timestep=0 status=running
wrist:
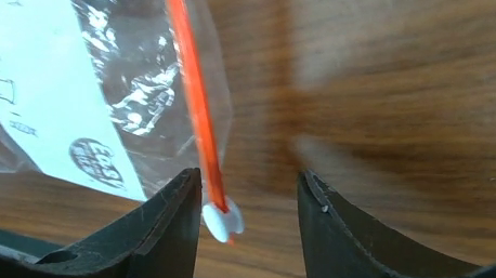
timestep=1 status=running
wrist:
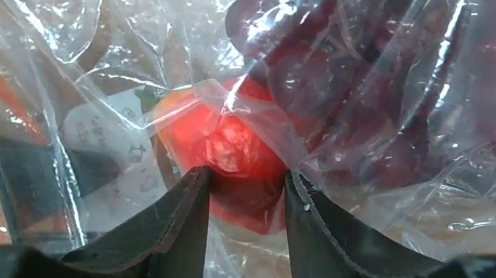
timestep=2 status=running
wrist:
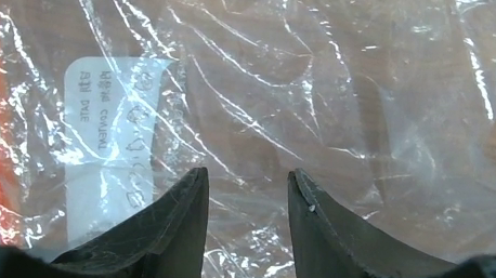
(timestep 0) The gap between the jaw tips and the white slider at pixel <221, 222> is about 2.1 centimeters.
